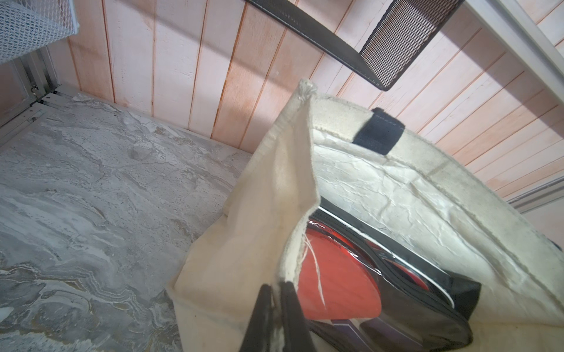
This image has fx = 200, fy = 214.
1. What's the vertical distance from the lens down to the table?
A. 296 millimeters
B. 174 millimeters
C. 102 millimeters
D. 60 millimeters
A. 296 millimeters
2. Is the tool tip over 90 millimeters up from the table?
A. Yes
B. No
A. Yes
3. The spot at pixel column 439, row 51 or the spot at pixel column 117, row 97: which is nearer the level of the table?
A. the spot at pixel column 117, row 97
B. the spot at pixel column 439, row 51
A. the spot at pixel column 117, row 97
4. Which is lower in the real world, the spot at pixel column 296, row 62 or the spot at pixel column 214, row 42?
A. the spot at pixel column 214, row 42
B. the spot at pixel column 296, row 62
A. the spot at pixel column 214, row 42
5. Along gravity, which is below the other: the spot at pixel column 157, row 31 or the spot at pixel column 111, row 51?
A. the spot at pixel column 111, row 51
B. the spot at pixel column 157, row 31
A. the spot at pixel column 111, row 51
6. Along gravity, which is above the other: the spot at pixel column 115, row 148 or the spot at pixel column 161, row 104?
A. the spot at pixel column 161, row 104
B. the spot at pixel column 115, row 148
A. the spot at pixel column 161, row 104
